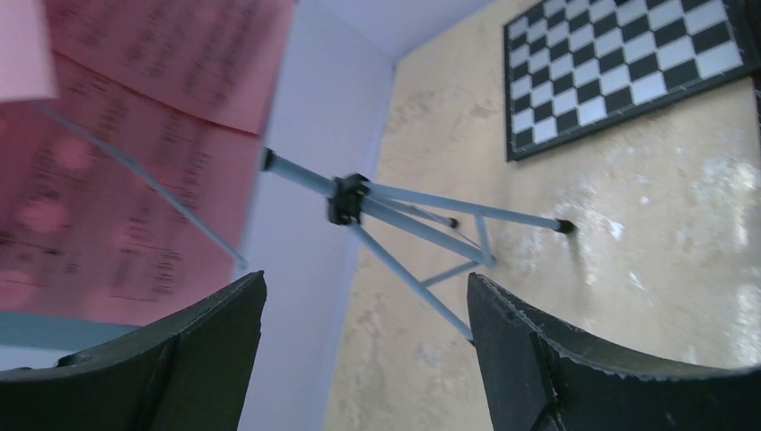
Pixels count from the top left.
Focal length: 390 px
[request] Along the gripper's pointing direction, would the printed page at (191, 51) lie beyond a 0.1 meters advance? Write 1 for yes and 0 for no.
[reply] 1
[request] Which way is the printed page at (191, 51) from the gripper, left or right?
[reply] Left, I think.
